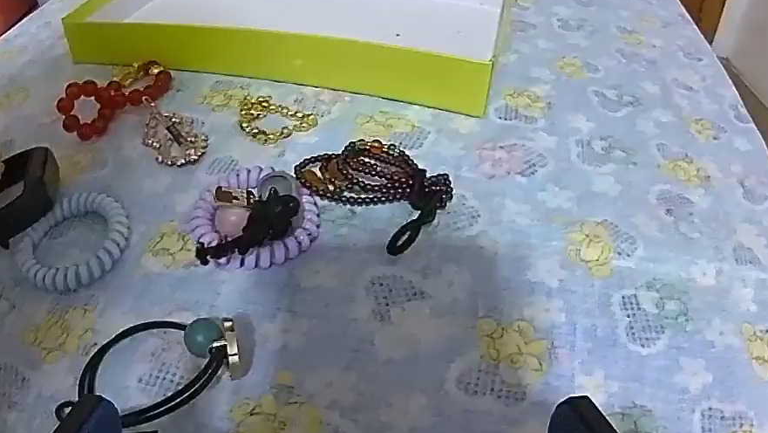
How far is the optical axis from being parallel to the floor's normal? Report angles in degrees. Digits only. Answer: 44
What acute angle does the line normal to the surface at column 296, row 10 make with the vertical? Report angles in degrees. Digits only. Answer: 0
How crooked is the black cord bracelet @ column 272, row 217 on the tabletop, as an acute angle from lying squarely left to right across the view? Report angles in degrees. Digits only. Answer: 47
